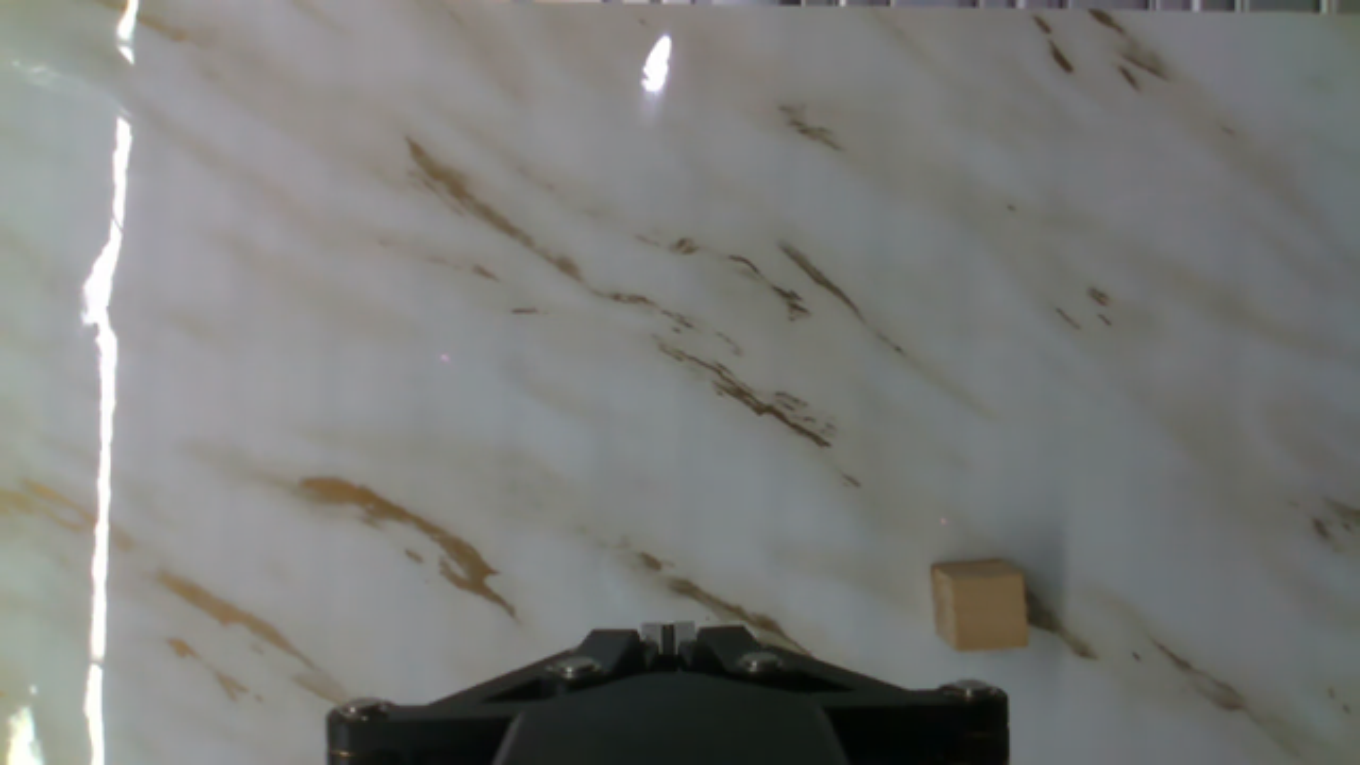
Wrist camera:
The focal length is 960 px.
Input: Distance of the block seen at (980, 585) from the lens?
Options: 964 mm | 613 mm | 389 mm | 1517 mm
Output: 389 mm
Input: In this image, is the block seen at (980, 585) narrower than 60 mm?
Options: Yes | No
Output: Yes
